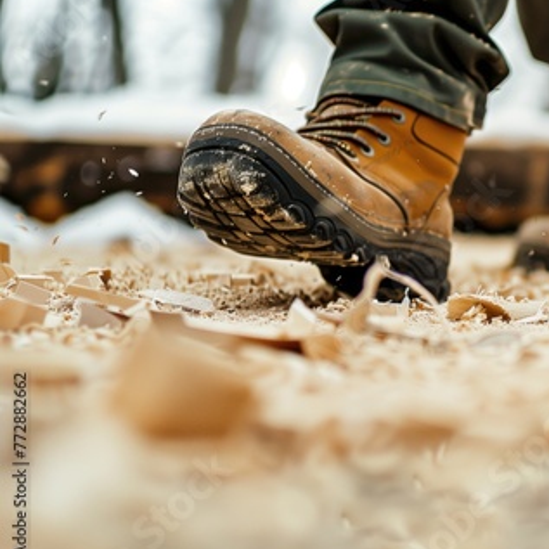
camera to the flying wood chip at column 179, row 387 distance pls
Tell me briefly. The camera is 92.1cm from the flying wood chip at column 179, row 387.
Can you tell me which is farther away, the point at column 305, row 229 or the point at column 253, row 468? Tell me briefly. The point at column 305, row 229 is the farther one.
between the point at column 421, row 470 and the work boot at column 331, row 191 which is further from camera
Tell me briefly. Farther: the work boot at column 331, row 191
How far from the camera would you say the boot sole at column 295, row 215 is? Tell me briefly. About 132.2cm from the camera.
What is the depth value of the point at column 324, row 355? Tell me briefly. The camera is 106.0cm from the point at column 324, row 355.
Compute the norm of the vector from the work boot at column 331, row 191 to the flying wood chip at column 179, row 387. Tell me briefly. About 46.4cm apart.
